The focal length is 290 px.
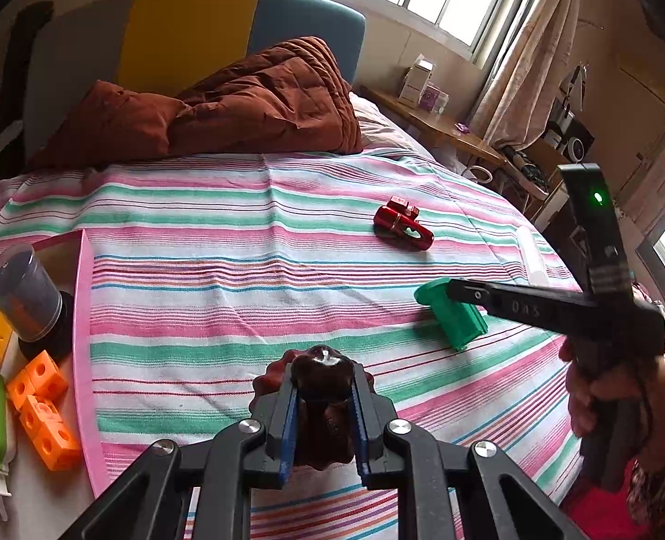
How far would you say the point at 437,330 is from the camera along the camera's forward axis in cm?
24.0

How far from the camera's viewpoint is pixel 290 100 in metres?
0.390

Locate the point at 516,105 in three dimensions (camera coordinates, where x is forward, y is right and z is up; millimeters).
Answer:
(1174, 1045, 964)

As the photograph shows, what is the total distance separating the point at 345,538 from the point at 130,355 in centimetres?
16.6

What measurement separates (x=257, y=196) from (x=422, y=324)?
20.8 centimetres

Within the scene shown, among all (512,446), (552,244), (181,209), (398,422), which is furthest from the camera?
(552,244)

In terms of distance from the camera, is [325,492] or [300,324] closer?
[325,492]

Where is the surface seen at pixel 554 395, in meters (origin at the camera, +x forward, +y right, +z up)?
(0.227, 0.254, -0.134)

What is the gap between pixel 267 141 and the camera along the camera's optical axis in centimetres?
35.0

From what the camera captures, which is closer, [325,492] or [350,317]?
[325,492]

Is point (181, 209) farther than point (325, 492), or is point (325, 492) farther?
point (181, 209)

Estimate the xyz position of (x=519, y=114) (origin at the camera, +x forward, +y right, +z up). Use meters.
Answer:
(1.214, 1.080, 0.932)

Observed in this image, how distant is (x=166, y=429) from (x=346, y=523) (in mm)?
113

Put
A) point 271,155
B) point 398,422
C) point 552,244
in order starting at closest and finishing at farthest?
point 398,422
point 271,155
point 552,244

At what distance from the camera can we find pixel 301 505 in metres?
0.112

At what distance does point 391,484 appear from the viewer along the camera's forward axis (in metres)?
0.059

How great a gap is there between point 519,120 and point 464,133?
0.647 meters

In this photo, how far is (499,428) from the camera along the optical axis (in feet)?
0.599

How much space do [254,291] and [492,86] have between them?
1690 millimetres

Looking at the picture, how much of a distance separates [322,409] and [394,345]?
11.5 cm

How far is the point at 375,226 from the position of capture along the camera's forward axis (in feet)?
1.056

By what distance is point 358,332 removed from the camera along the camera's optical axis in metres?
0.212

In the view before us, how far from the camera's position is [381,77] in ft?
3.596
